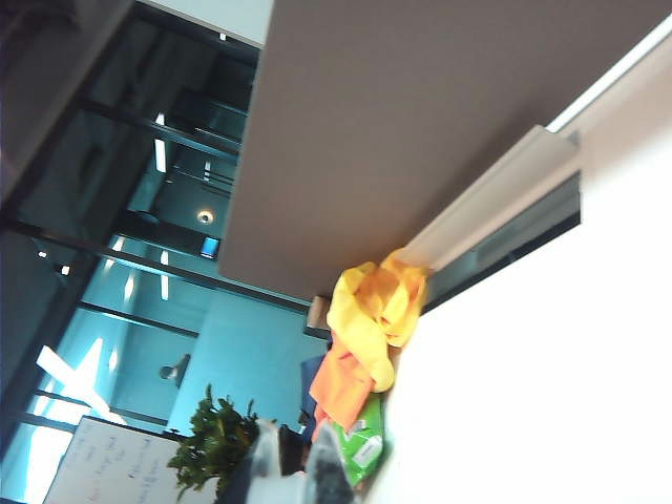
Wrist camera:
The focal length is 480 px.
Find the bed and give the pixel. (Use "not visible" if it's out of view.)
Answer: not visible
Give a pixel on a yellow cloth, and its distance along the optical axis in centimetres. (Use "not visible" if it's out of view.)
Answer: (373, 316), 79.5 cm
